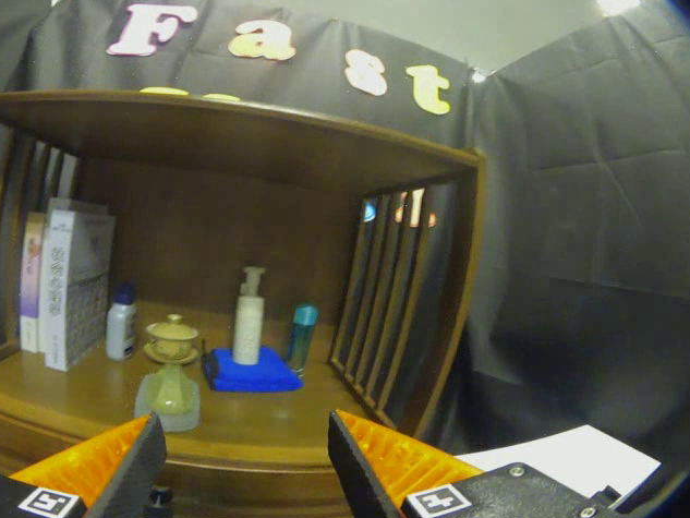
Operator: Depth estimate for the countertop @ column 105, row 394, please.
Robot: 33.1 centimeters
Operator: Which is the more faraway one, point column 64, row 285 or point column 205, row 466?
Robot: point column 64, row 285
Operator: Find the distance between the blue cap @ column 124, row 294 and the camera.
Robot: 43.3 centimeters
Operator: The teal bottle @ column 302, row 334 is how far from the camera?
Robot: 55.4 centimeters
